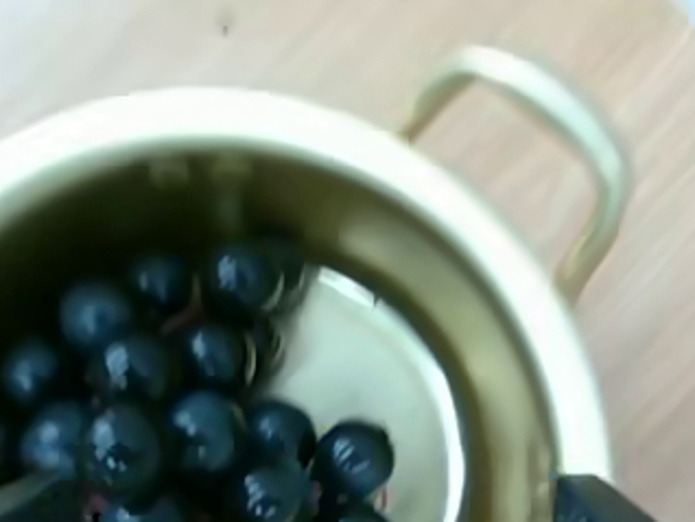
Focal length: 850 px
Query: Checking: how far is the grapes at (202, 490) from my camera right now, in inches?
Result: 7.5 in
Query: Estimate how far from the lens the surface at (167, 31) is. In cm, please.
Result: 27.5 cm
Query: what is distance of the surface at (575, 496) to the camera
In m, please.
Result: 0.105 m
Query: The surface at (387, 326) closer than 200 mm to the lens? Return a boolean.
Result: False
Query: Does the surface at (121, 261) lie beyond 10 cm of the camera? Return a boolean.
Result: True
